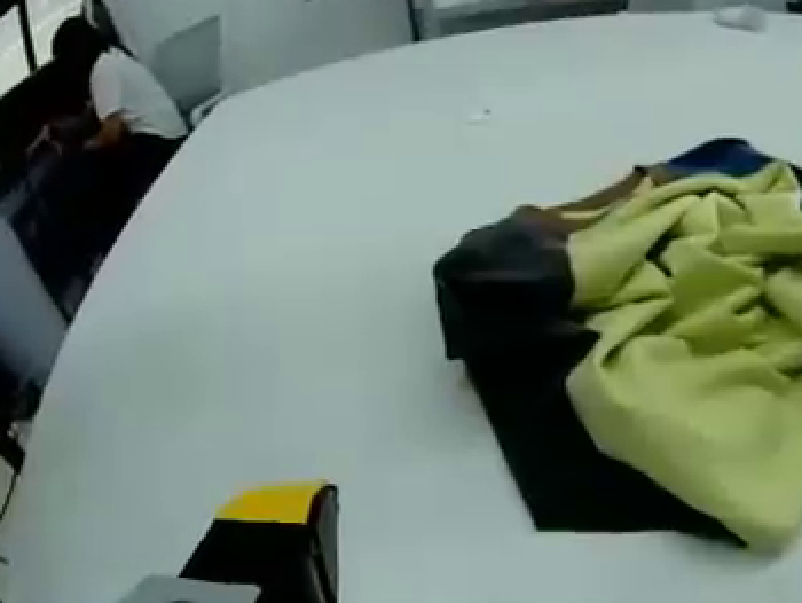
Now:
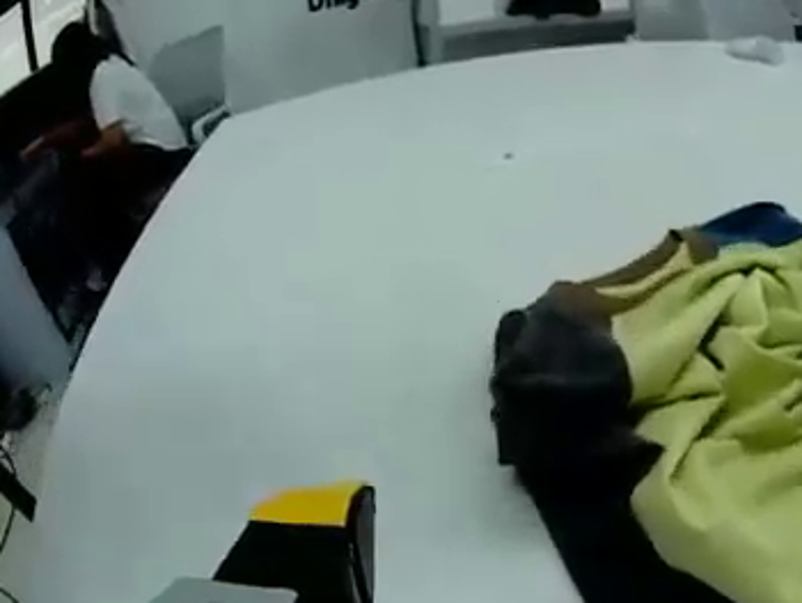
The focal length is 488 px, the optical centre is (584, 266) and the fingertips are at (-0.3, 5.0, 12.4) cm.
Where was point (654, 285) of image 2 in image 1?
[612, 207]
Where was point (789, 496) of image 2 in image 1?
[734, 394]
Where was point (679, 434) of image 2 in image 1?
[617, 326]
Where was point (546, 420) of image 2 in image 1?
[491, 315]
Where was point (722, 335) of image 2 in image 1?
[674, 247]
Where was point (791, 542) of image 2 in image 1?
[735, 438]
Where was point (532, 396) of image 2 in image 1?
[478, 291]
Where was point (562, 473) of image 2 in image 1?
[504, 365]
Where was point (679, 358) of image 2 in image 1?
[626, 263]
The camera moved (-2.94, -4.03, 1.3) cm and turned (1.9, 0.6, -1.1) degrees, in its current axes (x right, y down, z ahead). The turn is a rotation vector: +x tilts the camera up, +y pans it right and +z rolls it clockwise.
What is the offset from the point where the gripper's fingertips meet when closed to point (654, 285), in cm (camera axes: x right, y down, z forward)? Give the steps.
Same point in image 1: (612, 207)
Lens distortion: small
Without the rotation = (612, 207) rotated by (-1.9, -0.6, 1.1) degrees = (608, 224)
Disparity in y = 224 − 285 = -61 px
Pixels from centre = 224 − 266 = -42 px
Depth = (focal length × move down − pixels from centre × move ahead) / disparity = (488 × (-4.03) − (-42) × 1.3) / (-61) = (-1966.64 − (-54.6)) / (-61) = -1912.04 / (-61) = 31.3 cm
Right of the camera = (x − centre x) × depth / focal length = (654 − 584) × 31.3 / 488 = 4.5 cm
Down from the camera = (y − centre y) × depth / focal length = (285 − 266) × 31.3 / 488 = 1.2 cm
From the fingertips = (right, down, depth) − fingertips = (4.5, 1.2, 31.3) − (-0.3, 5.0, 12.4) = (4.8, -3.8, 18.9) cm
If I closed now, would that point be between the fingertips? no
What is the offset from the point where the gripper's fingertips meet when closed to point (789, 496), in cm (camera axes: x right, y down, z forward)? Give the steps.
Same point in image 1: (734, 394)
Lens distortion: too large to triangulate
Depth ≈ 19.4 cm
Right of the camera ≈ 9.5 cm
Down from the camera ≈ 10.7 cm
From the fingertips = (right, down, depth) − fingertips = (9.5, 10.7, 19.4) − (-0.3, 5.0, 12.4) = (9.8, 5.7, 7.0) cm
If I closed now, would that point be between the fingertips? no
